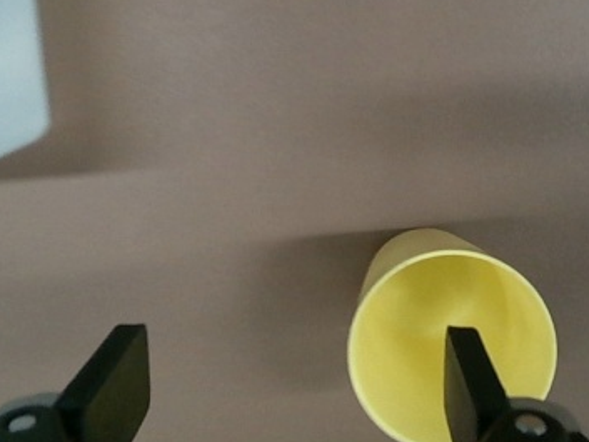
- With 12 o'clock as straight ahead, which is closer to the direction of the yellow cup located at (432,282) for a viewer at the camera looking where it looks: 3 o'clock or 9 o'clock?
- 3 o'clock
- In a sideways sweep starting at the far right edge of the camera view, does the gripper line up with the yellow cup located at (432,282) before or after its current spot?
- before
